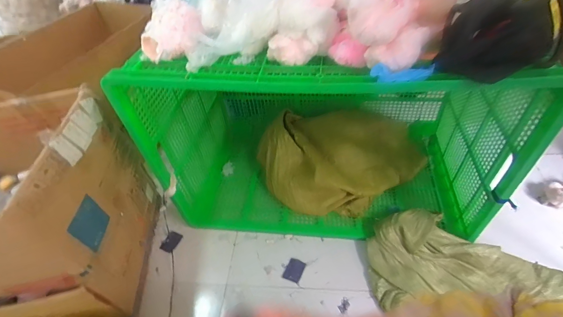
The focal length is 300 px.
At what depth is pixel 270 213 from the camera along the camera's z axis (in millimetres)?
1219

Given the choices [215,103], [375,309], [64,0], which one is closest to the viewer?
[375,309]

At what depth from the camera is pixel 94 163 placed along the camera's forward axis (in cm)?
82.7

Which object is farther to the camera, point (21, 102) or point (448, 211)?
point (448, 211)

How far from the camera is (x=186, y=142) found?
116.6 centimetres

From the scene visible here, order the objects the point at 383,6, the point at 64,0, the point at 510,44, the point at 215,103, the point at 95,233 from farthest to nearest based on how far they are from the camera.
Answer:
the point at 64,0, the point at 215,103, the point at 95,233, the point at 510,44, the point at 383,6

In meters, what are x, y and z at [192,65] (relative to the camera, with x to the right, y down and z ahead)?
(-0.209, -0.217, 0.723)

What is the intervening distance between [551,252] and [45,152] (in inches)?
61.15

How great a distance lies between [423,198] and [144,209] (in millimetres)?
1101

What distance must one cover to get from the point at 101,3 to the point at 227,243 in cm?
137.3

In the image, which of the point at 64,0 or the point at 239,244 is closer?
the point at 239,244

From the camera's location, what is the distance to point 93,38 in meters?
1.61

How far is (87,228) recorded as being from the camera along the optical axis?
78.5 centimetres

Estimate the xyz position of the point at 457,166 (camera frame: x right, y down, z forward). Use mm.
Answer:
(676, 33, 1146)

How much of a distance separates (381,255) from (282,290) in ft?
1.17

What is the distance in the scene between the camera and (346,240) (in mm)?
1096

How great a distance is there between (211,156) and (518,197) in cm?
122.7

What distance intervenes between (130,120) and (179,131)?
29.6 cm

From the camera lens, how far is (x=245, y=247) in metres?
1.13

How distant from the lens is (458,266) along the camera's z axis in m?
0.97

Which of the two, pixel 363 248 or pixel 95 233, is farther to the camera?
pixel 363 248

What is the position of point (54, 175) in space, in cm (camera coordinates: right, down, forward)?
(-51.7, 4.0, 70.9)

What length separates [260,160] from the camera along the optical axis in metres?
1.29
